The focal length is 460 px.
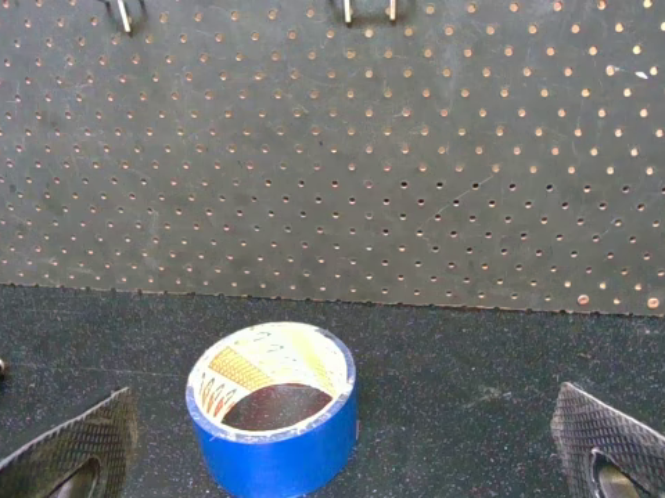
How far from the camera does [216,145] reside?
34.5cm

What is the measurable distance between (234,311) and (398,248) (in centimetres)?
14.6

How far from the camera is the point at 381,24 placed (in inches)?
11.46

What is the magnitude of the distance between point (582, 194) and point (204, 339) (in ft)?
0.98

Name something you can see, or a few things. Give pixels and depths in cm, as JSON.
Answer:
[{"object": "tape", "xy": [273, 410], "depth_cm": 28.8}, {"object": "mat", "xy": [459, 360], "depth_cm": 31.7}]

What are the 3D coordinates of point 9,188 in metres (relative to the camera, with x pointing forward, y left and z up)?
(0.393, 0.276, 0.051)

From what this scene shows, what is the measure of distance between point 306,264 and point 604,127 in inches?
9.28

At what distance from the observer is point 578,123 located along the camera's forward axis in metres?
0.30

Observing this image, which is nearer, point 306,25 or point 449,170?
point 306,25

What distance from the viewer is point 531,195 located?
0.32m

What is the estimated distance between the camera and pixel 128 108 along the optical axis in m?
0.34

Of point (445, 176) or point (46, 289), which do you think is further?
point (46, 289)

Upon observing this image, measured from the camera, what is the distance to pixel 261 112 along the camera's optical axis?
0.33 m

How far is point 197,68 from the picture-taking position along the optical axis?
323mm

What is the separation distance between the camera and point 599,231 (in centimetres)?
32.3

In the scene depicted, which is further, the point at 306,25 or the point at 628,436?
the point at 306,25

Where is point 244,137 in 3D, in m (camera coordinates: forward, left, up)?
(0.339, 0.065, 0.083)

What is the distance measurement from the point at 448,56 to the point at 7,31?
31.5cm
